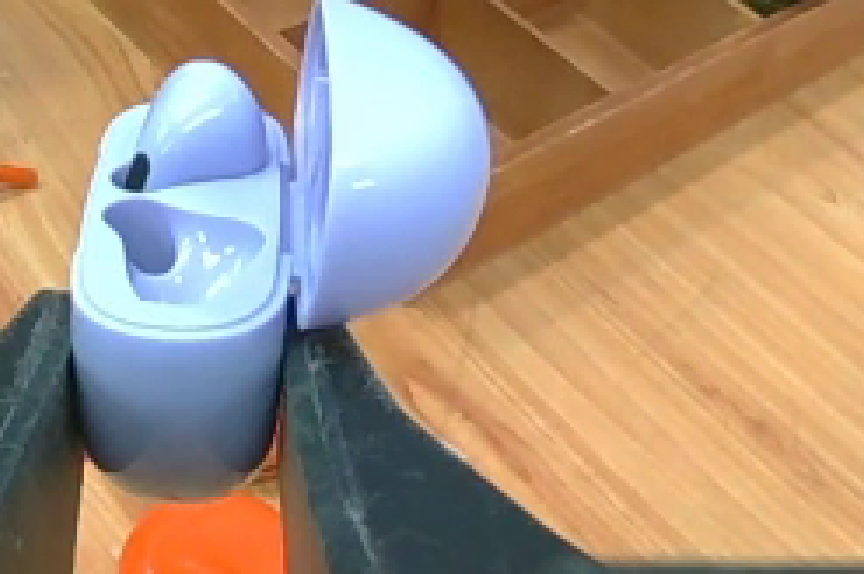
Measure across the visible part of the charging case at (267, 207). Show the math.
Physical span ≈ 4.6 cm
Edge pixels: (81, 401), (426, 43)
Span in pixels = √((426 − 81)² + (401 − 43)²) = 497 px
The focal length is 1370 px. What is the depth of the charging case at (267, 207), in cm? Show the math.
Distance = focal length × physical span / span in pixels = 1370 × 4.6 / 497 = 12.7 cm
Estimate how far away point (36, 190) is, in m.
0.449
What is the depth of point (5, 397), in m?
0.111
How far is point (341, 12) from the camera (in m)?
0.136
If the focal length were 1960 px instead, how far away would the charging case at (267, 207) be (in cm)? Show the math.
Distance = focal length × physical span / span in pixels = 1960 × 4.6 / 497 = 18.1 cm
